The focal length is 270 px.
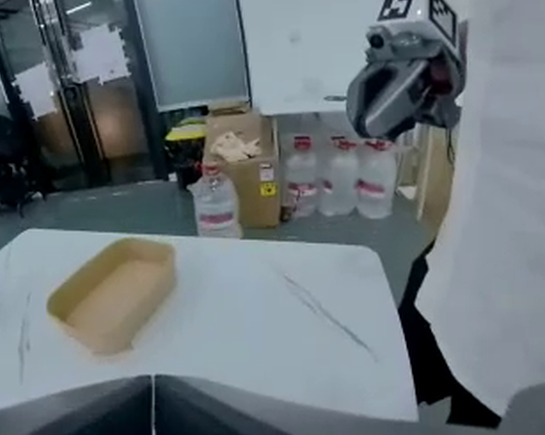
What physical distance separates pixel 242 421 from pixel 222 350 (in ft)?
0.674

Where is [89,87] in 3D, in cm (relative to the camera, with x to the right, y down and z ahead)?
(-170.1, -140.8, 216.0)

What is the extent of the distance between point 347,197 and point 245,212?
0.771 meters

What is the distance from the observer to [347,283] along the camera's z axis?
35.1cm

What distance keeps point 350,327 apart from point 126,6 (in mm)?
2916

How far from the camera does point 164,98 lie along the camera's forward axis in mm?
2400

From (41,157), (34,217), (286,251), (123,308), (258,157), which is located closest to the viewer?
(123,308)

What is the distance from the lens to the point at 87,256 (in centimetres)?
36.4

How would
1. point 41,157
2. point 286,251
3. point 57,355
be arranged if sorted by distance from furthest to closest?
point 41,157 → point 286,251 → point 57,355

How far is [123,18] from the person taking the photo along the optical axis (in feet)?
6.398

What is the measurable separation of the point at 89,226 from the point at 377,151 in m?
2.287

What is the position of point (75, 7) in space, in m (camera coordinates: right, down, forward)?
(-1.611, -2.142, 1.772)

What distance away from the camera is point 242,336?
271 millimetres

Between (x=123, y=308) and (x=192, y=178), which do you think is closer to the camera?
(x=123, y=308)

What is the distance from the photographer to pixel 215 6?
2108 mm

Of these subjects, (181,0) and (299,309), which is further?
(181,0)

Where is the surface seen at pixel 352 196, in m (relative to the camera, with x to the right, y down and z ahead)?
(0.582, -0.155, 2.089)

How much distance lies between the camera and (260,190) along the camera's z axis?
1.772 metres

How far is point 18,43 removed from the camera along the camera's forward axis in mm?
1698

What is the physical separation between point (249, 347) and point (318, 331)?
76 mm

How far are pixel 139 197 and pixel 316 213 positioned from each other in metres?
1.588

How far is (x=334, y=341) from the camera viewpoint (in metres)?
0.276

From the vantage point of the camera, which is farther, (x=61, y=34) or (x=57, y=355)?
(x=61, y=34)
